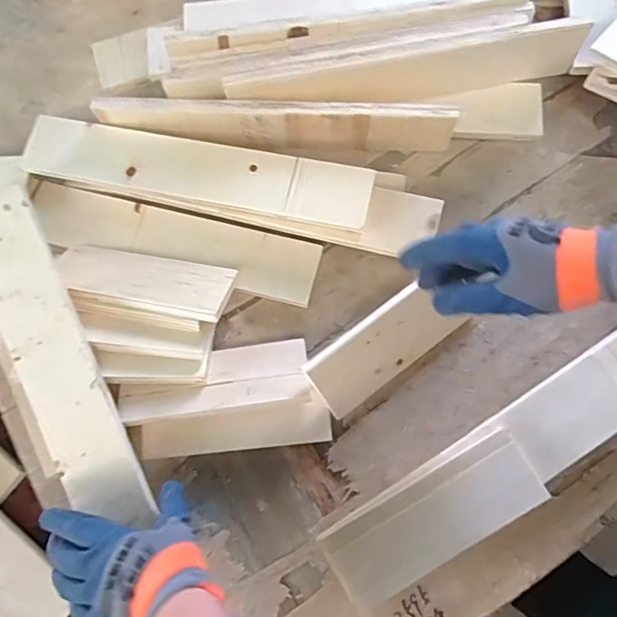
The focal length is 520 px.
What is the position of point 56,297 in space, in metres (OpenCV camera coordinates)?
(-0.251, -0.011, 0.516)

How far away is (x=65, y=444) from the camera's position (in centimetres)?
50.4

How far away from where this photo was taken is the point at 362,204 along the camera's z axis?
56.2 centimetres

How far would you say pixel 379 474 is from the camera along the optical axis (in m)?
0.531

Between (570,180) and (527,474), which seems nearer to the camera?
(527,474)

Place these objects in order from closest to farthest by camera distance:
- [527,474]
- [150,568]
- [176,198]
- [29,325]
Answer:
[150,568]
[527,474]
[29,325]
[176,198]

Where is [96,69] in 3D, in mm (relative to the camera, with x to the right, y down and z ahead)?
(-276, -311, 674)

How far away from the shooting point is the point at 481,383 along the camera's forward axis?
0.546 metres

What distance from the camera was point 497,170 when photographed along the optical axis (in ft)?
2.004

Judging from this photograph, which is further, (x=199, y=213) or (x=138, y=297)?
(x=199, y=213)

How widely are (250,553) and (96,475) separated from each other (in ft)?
0.561

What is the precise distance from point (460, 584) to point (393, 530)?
0.106 metres

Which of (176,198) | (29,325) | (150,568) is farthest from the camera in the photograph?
(176,198)

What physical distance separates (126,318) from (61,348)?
6.8 cm

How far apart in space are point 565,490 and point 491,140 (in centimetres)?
39.6

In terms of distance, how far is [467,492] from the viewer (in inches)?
18.39

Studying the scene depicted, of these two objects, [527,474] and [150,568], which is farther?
[527,474]

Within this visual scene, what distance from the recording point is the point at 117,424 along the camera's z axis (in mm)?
507

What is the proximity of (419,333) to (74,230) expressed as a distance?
40.9 centimetres

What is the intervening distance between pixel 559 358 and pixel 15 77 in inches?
30.14

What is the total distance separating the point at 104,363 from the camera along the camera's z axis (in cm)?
53.1

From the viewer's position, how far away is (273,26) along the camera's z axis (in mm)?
562

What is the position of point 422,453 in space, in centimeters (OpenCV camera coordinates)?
(11.7, 14.9, 53.1)
